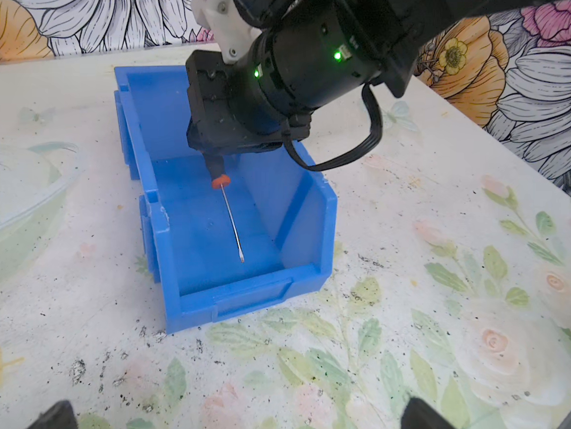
the rectangular bright blue plastic bin at column 301, row 203 side relative to gripper (left/right) ... right
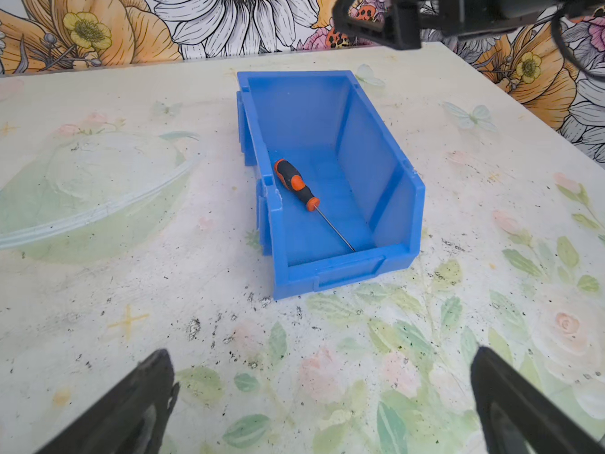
the screwdriver at column 297, row 186 side relative to gripper (left/right) ... left
